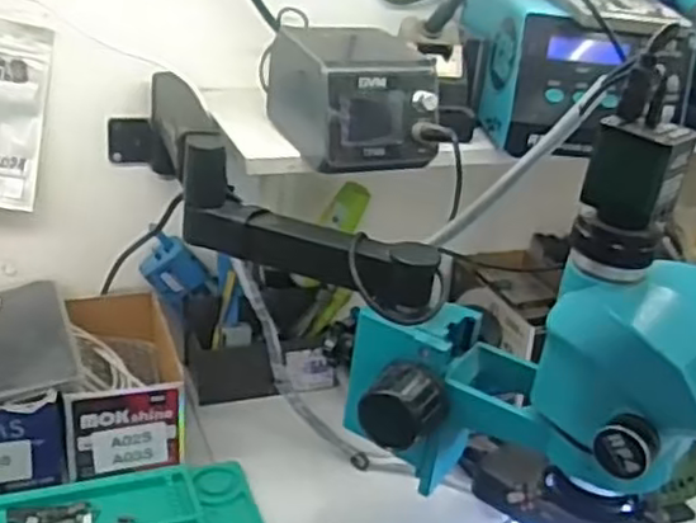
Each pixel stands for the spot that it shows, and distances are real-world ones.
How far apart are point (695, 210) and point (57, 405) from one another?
0.662m

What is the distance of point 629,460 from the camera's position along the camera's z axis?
46.1cm

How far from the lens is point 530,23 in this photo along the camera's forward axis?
649mm

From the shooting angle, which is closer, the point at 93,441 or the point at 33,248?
the point at 93,441

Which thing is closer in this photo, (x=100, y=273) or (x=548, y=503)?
(x=548, y=503)

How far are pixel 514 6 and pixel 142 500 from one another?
49.2 cm

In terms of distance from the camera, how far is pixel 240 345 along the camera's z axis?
2.655 ft

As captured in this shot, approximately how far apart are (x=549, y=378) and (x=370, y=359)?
0.125 metres

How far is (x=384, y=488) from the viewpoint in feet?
2.387

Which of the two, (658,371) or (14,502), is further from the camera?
(14,502)

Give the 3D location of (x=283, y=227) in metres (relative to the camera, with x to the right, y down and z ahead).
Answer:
(-0.046, -0.024, 0.596)

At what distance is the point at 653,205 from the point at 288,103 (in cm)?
31.9

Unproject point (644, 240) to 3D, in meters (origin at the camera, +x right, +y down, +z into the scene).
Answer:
(0.172, -0.012, 0.489)

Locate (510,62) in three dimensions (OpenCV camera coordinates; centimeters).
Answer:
(13.0, -15.9, 67.5)

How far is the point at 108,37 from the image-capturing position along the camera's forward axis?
28.82 inches

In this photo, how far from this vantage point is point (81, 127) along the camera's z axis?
755 mm

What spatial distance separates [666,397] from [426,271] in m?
0.185

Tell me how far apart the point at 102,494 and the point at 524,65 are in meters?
0.479

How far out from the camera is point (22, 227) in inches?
30.20

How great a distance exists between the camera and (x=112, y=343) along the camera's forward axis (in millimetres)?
819

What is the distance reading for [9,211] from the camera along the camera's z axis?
0.745m

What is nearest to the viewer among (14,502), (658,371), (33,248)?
(658,371)

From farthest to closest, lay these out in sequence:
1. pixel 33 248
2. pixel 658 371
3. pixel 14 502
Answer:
1. pixel 33 248
2. pixel 14 502
3. pixel 658 371
